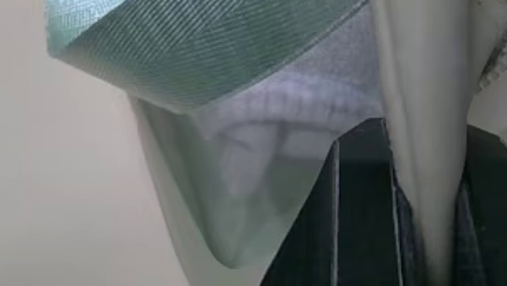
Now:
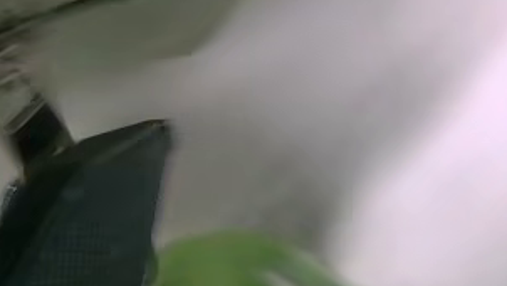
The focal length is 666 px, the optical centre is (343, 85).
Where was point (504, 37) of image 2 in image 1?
out of view
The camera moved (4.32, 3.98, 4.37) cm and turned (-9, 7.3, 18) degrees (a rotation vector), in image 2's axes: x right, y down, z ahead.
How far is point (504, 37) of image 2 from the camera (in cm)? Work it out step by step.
Same point in image 1: out of view, so can't triangulate
Depth by eye ≈ 20.5 cm
